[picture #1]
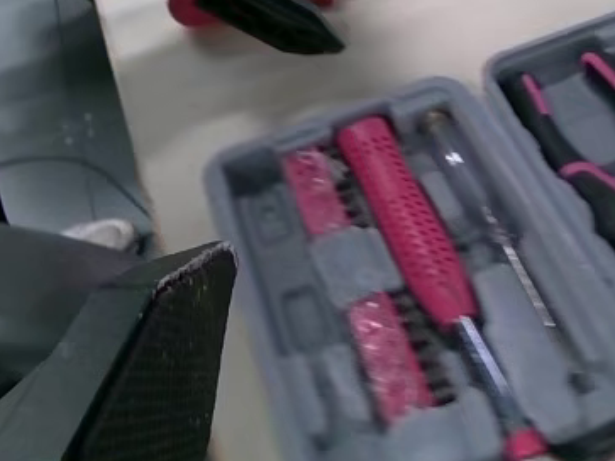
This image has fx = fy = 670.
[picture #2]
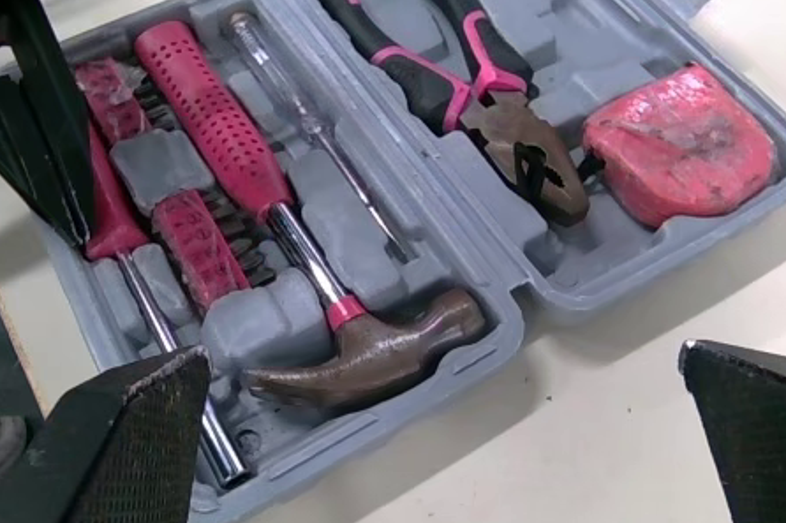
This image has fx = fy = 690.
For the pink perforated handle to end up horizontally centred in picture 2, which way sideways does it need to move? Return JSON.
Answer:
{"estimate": "right"}
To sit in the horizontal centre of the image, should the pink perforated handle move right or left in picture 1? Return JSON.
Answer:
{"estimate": "left"}
